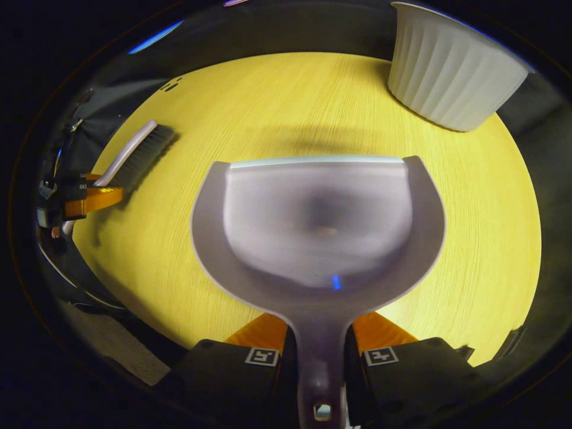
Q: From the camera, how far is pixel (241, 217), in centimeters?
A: 18.5 cm.
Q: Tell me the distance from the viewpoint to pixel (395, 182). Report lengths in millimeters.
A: 160 mm.
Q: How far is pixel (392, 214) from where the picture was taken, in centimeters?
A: 15.5 cm.
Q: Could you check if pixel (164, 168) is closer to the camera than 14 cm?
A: No.
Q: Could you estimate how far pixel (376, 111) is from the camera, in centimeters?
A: 21.4 cm.
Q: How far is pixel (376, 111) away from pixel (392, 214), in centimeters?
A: 18.1 cm.
